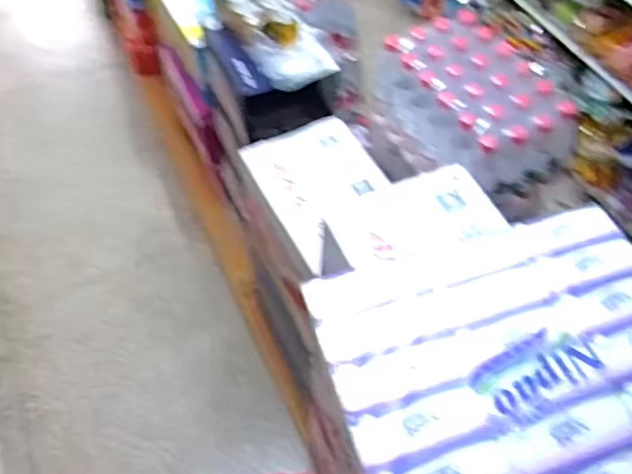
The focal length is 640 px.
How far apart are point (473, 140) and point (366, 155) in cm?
39.3

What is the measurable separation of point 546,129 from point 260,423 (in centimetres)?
115.7

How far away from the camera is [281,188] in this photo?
1.426 metres

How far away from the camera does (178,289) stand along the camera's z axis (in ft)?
6.826

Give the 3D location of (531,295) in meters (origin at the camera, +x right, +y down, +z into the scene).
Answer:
(0.269, 0.071, 0.788)

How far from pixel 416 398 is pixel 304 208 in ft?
2.496

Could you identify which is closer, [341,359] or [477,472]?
[477,472]

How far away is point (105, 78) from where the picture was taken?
2683mm

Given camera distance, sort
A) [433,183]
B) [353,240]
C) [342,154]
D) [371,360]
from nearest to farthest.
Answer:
[371,360], [353,240], [433,183], [342,154]

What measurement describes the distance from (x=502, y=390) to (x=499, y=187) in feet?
2.059

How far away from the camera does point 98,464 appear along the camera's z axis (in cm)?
162.6

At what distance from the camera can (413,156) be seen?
135.3cm

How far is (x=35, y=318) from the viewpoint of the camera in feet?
6.625

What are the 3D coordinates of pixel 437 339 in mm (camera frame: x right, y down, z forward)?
(140, 115, 731)

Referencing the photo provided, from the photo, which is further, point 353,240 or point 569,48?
point 569,48

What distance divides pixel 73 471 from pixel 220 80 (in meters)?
1.066

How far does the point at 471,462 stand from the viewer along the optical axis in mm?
646

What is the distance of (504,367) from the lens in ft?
2.333

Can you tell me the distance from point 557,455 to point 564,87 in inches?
79.29

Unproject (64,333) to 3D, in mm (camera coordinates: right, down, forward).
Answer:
(-731, 276, 1996)

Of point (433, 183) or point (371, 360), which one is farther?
point (433, 183)

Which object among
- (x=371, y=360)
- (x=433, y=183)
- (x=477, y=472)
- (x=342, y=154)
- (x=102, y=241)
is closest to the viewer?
(x=477, y=472)

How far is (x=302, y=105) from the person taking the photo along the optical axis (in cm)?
156.0
